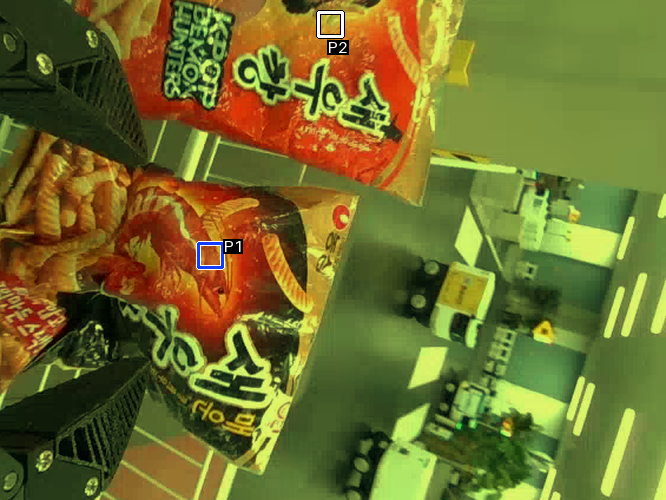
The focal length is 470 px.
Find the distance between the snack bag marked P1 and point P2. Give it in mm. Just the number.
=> 138
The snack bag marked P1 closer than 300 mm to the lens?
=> yes
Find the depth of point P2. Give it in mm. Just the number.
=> 249
